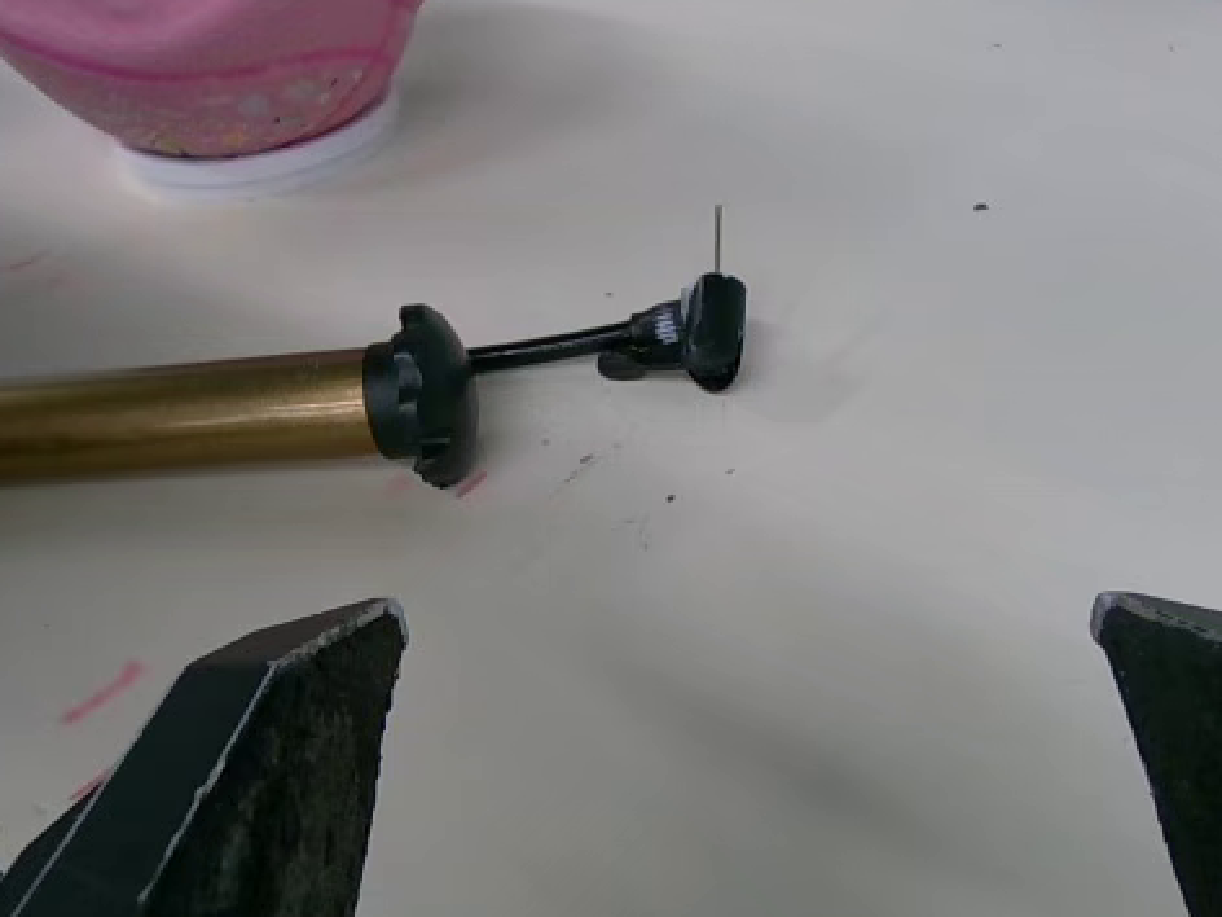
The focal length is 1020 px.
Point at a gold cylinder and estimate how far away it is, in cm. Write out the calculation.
Pixel: (205, 415)
Edge pixels: (123, 370), (131, 471)
Apparent span = √((131 − 123)² + (471 − 370)²) = 101 px
Actual span ≈ 2.7 cm
Distance from the camera = focal length × actual span ÷ apparent span = 1020 × 2.7 ÷ 101 = 27.3 cm
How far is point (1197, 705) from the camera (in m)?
0.085
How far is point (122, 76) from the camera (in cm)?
33.9
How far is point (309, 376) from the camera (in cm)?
25.5
